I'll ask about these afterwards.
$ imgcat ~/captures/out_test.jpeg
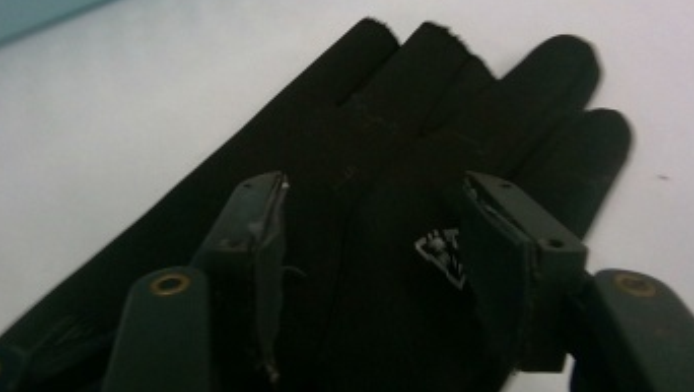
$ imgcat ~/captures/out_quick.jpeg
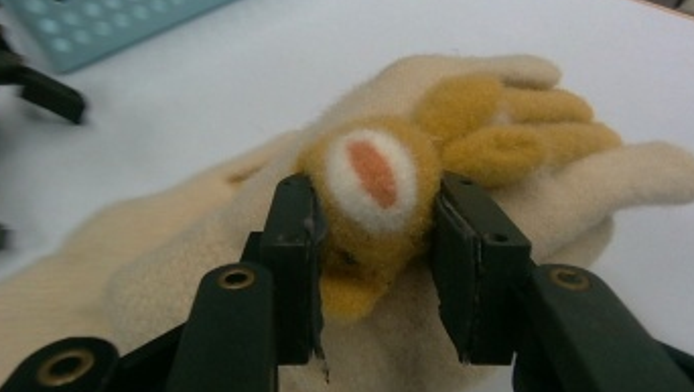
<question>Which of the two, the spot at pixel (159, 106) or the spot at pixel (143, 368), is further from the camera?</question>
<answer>spot at pixel (159, 106)</answer>
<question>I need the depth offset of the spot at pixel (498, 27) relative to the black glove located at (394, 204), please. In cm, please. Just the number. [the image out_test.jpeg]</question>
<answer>5.1</answer>
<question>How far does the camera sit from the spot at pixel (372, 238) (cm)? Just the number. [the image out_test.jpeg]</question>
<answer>11.4</answer>
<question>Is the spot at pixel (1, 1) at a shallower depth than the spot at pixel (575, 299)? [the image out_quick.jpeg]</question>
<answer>No.</answer>
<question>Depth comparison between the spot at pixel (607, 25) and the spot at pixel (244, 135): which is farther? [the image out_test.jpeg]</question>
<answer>spot at pixel (607, 25)</answer>
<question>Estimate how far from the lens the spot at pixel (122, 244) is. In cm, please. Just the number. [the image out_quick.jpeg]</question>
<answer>21.3</answer>
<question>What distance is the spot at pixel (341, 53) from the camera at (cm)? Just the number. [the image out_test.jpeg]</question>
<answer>16.1</answer>
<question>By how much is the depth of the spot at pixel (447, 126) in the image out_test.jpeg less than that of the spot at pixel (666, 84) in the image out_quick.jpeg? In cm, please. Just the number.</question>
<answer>12.8</answer>
